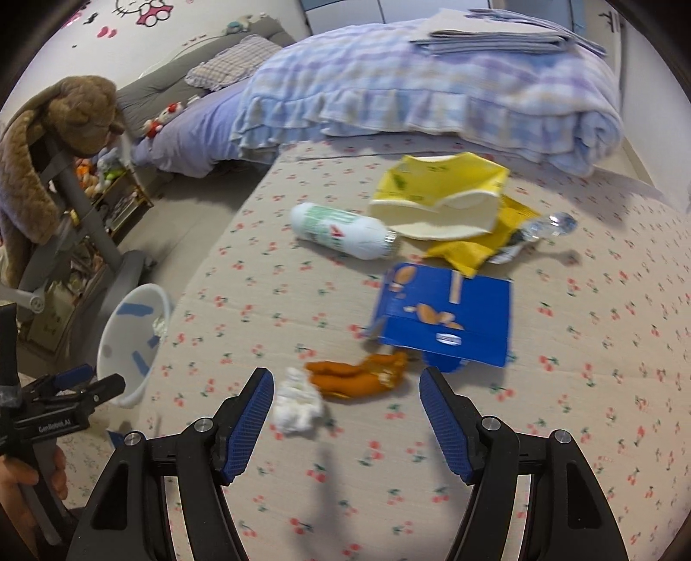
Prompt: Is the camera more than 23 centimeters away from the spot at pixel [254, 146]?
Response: yes

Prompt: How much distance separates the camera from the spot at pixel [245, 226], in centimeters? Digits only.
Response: 30.8

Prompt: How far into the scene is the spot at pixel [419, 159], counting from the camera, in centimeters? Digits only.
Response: 19.0

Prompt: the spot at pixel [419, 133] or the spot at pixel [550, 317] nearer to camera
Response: spot at pixel [550, 317]

